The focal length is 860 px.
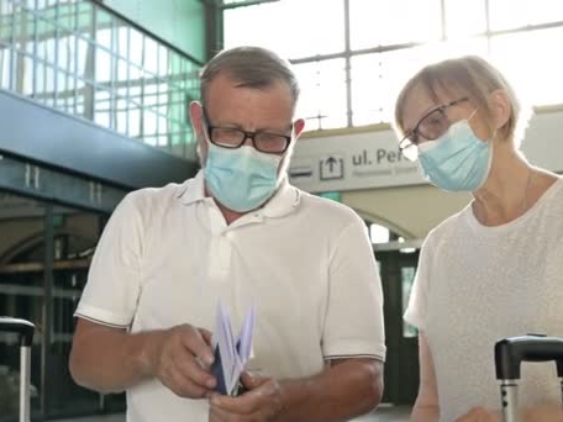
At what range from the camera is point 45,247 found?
9981 millimetres

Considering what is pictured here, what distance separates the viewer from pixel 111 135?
10.8 meters

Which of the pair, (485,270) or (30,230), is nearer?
(485,270)

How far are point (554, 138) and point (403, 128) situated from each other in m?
10.7

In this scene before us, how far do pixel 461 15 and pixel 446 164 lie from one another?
38.1ft

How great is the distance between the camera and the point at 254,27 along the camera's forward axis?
14.2m

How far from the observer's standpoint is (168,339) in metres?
1.51

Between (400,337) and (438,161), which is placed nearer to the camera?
(438,161)

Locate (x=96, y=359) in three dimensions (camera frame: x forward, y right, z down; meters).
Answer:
(1.67, -0.36, 0.29)

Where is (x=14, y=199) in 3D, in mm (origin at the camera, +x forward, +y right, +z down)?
(9318, -2883, -126)

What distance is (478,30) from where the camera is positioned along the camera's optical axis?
42.2 feet

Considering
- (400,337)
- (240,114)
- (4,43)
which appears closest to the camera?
(240,114)

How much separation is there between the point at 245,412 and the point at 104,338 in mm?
433

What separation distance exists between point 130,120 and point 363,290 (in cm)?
998

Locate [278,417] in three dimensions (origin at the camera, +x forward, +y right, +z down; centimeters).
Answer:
(152, -1, 37)

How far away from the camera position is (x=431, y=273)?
2.08 meters

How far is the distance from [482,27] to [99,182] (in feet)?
20.1

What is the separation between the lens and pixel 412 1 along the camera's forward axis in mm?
13223

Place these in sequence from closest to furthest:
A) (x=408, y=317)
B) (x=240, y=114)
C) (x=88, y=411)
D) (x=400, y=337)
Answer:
(x=240, y=114)
(x=408, y=317)
(x=88, y=411)
(x=400, y=337)

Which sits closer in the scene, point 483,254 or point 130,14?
point 483,254

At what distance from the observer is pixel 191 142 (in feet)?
43.2

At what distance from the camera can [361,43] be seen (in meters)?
13.4

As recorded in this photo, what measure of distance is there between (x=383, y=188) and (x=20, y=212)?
5.56 m
